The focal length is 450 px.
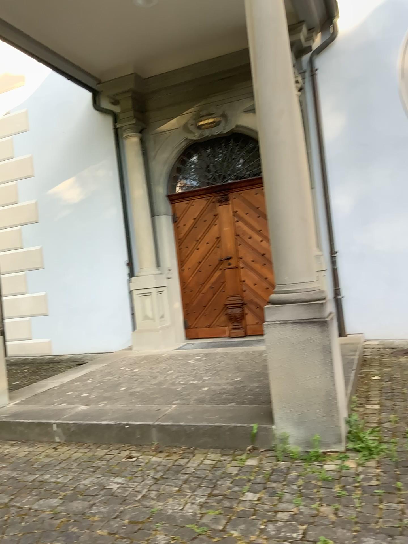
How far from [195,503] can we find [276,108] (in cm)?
242

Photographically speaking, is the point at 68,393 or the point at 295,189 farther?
the point at 68,393

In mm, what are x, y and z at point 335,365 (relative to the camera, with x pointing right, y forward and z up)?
(819, 2791, -614)

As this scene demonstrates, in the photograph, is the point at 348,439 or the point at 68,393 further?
the point at 68,393

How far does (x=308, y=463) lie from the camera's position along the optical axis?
2.66 meters

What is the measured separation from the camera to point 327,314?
9.39 feet

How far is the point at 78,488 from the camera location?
2.69m

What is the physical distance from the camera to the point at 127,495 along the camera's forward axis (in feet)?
8.34

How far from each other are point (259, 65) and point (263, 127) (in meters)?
0.41

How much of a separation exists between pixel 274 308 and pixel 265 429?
82 cm

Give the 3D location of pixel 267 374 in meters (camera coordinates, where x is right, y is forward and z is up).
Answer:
(0.43, 3.02, -0.72)

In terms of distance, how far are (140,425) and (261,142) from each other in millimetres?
2204

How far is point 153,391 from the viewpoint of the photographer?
4.09 metres

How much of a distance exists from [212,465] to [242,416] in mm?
474

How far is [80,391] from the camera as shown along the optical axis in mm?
4371

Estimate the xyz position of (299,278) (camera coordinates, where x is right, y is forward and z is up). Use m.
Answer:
(0.63, 2.93, -0.08)

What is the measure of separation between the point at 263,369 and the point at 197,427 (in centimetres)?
143

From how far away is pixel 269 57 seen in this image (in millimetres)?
2973

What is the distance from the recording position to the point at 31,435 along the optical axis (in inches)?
146

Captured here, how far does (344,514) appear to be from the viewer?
6.98 ft
